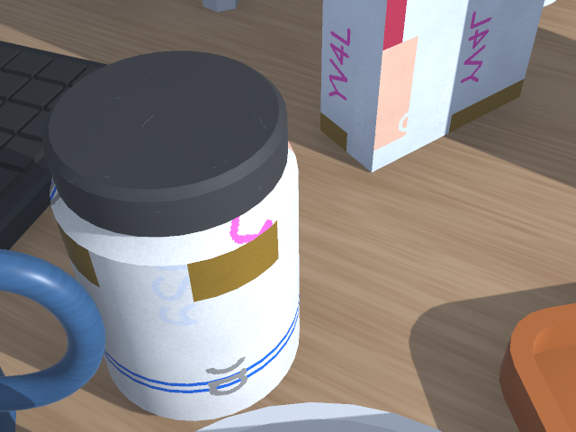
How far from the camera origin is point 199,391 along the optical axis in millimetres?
202

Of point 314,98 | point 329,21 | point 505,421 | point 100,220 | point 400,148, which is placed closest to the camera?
point 100,220

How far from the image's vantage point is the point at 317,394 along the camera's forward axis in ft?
0.743

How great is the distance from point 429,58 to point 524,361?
0.125 metres

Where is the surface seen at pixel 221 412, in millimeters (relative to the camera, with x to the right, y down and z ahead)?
(-20, 59, 213)

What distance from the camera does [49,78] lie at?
0.327 m

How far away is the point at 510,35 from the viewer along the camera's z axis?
0.995 ft

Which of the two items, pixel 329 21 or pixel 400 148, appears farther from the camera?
pixel 400 148

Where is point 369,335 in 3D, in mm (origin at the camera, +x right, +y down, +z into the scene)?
(28, 41, 243)

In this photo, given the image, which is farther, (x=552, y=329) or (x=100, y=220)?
(x=552, y=329)

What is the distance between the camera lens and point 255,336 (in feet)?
0.640

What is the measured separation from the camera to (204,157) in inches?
6.32

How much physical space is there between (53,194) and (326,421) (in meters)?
0.100

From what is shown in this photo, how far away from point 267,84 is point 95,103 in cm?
4.3

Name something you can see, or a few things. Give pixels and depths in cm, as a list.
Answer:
- jar [182,227]: 15.9 cm

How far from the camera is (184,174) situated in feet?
0.513

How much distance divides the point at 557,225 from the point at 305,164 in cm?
10.6

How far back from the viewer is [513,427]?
217 millimetres
